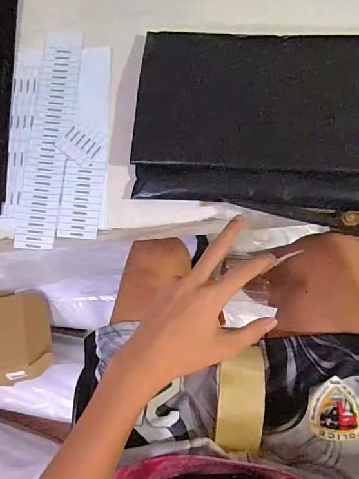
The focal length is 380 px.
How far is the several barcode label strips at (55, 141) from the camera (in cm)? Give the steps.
Opposite edges: (59, 34), (51, 249)
Physical size ≈ 24.2 cm
Size in the image = √((59 - 51)² + (249 - 34)²) = 215 px
Distance = focal length × physical size / size in the image = 380 × 24.2 / 215 = 42.8 cm
